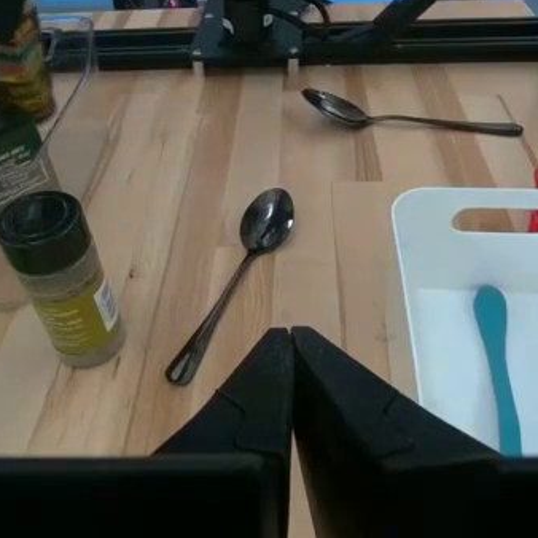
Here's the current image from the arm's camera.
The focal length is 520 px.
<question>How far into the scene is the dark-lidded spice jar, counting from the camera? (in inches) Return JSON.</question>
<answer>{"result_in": 9.9}</answer>
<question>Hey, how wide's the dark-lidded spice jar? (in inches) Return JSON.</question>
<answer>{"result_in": 1.6}</answer>
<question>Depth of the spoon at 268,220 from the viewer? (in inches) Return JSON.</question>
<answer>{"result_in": 14.9}</answer>
